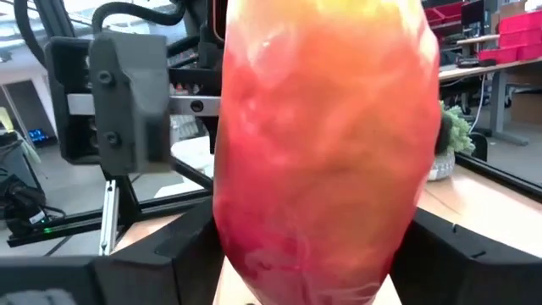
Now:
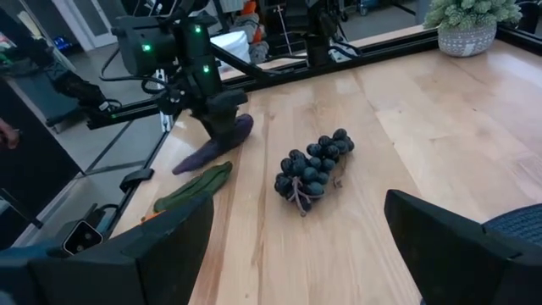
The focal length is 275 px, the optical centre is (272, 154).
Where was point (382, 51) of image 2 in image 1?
hidden
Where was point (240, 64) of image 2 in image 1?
[198, 177]
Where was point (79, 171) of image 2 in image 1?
hidden
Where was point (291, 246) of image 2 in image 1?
out of view
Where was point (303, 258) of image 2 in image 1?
out of view
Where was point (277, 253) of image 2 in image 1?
out of view
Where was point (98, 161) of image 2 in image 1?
hidden
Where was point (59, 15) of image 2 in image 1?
[42, 111]
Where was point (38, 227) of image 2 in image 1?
out of view
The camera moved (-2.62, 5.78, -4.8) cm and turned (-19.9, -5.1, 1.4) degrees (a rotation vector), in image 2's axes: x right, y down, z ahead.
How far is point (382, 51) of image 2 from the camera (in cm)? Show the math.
Match in image 1: hidden, so can't triangulate
Depth by eye ≈ 61.1 cm
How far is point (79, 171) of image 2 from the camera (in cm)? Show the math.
Match in image 1: hidden, so can't triangulate
Depth by eye ≈ 230.4 cm
